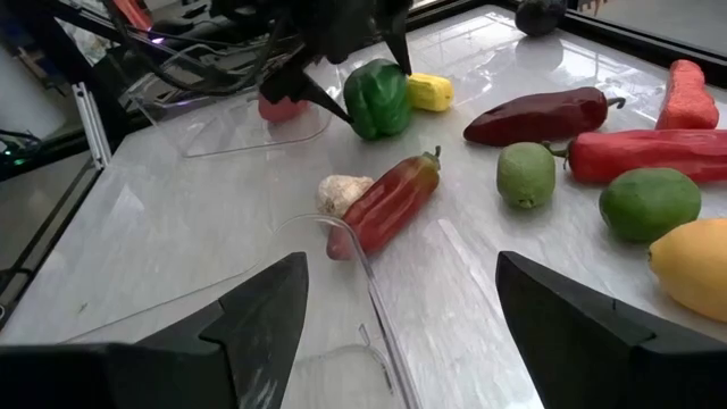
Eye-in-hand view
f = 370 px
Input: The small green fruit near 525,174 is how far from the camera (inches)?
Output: ~10.9 in
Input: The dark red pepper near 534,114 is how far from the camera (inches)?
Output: ~13.3 in
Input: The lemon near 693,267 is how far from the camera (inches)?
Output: ~7.5 in
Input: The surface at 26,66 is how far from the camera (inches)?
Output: ~136.0 in
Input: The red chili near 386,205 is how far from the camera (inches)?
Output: ~11.7 in
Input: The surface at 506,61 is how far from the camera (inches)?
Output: ~19.5 in
